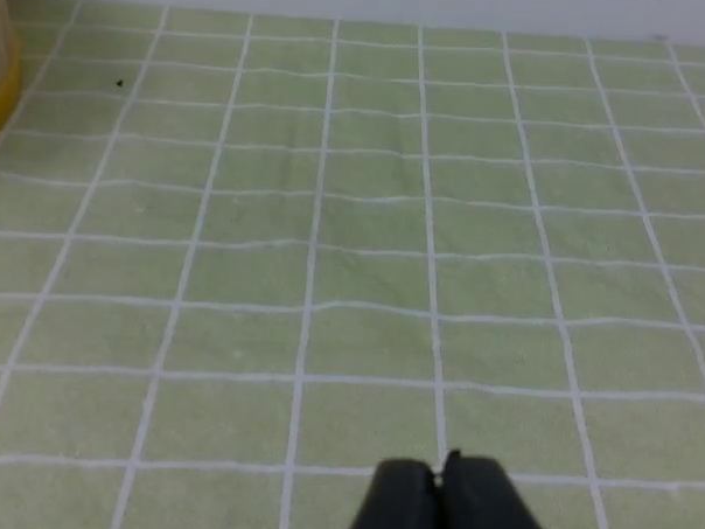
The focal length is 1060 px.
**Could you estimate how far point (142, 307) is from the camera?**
I'd say 389 mm.

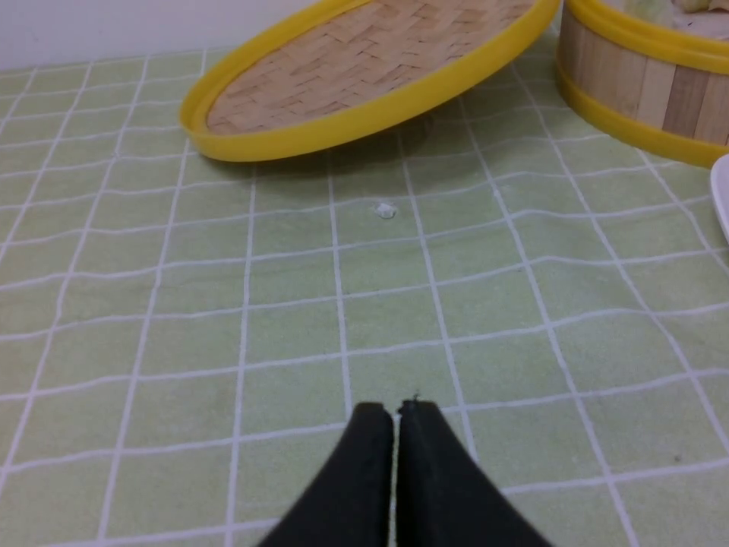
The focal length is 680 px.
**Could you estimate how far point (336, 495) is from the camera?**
I'd say 84 mm.

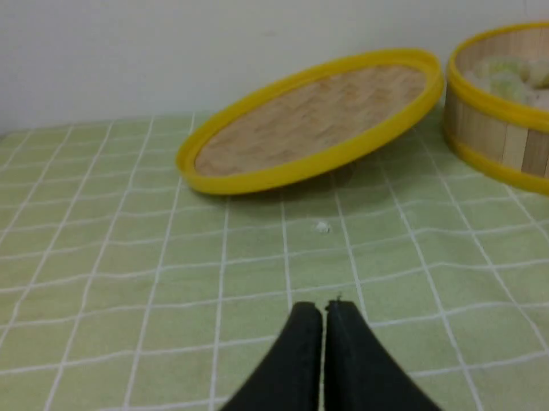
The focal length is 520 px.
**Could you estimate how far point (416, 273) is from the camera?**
I'd say 350 mm.

